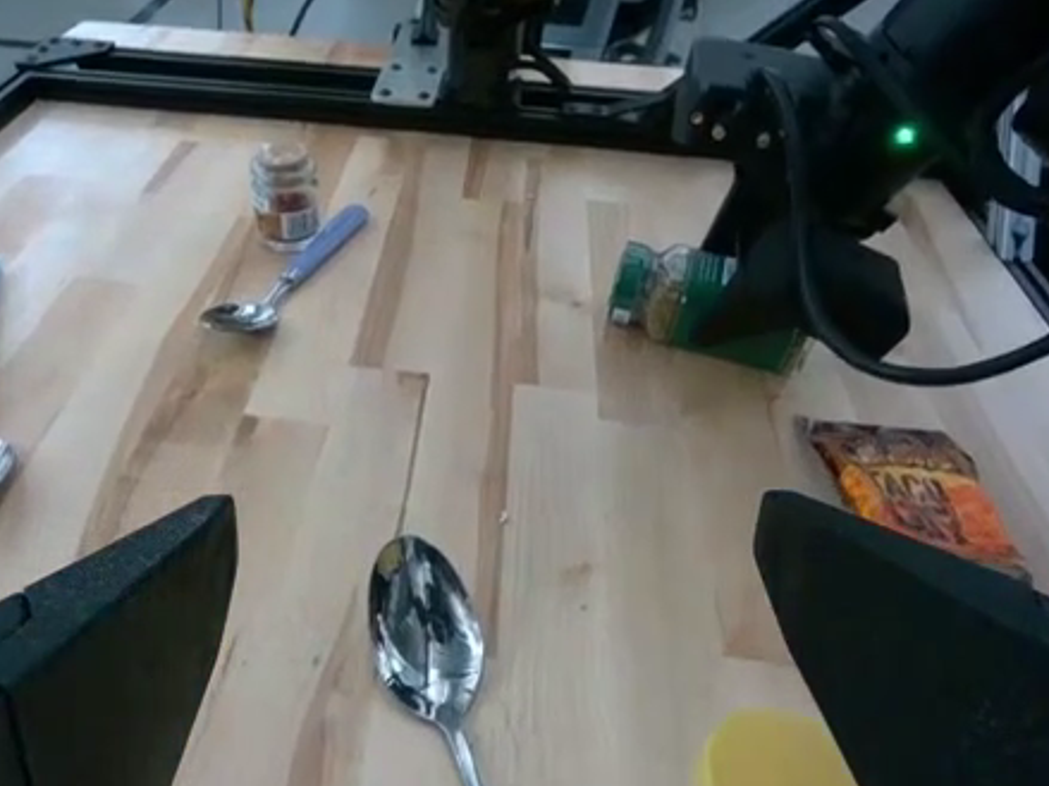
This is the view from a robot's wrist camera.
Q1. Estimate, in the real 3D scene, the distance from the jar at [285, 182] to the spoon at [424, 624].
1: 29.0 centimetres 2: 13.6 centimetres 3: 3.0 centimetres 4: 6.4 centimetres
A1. 1

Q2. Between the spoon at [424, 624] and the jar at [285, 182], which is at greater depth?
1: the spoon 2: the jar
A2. 2

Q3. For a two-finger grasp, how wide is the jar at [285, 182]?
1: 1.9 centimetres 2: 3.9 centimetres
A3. 2

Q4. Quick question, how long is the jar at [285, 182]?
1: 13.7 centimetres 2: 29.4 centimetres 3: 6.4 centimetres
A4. 3

